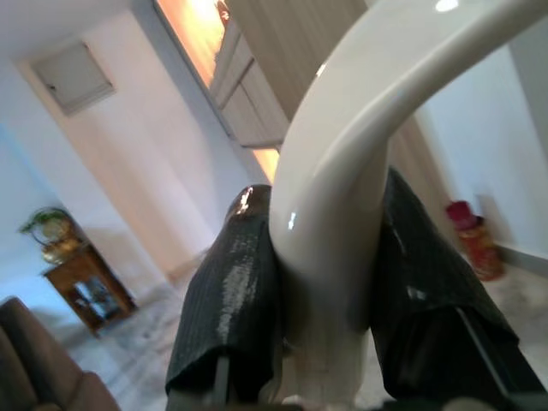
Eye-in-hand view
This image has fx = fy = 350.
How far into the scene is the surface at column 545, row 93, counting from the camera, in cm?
87.4 centimeters
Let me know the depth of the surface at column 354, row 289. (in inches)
2.6 inches
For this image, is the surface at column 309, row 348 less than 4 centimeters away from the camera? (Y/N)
N
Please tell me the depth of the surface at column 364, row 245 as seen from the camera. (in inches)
2.5 inches
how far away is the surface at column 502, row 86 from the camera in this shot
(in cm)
91.7 centimeters
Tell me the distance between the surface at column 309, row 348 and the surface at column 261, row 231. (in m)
0.030 meters
